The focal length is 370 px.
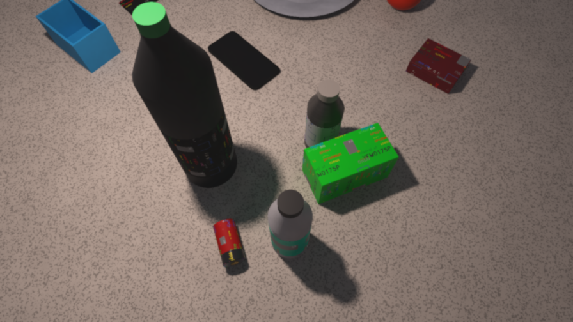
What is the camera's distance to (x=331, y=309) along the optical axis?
519 millimetres

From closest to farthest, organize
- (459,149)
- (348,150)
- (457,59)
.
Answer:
(348,150) → (459,149) → (457,59)

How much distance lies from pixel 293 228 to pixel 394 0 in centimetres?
54.3

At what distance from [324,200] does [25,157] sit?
0.503 metres

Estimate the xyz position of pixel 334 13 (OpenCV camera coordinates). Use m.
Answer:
(0.099, -0.307, 0.777)

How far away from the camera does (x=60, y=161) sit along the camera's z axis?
623mm

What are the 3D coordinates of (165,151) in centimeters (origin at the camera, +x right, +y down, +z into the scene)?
(-20.5, -1.6, 63.1)

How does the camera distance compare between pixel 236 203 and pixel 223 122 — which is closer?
pixel 223 122

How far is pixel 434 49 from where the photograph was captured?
694 millimetres

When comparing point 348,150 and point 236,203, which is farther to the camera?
point 236,203

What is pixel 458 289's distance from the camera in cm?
53.0

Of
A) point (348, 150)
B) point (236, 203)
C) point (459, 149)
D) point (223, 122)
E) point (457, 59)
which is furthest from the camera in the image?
point (457, 59)

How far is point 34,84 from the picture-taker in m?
0.695

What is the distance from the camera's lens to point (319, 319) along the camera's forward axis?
51.3 cm

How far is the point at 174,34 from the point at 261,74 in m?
0.335

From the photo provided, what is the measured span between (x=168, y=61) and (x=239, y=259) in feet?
0.937

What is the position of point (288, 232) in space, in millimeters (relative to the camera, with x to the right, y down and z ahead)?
(3, 85, 443)

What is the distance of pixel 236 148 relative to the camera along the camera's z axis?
2.079 ft

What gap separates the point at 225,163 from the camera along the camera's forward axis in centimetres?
55.9

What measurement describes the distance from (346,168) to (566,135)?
414mm

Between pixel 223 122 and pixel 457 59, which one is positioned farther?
pixel 457 59

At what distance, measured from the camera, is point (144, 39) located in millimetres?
355

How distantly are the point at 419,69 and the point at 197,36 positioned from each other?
43.5 cm
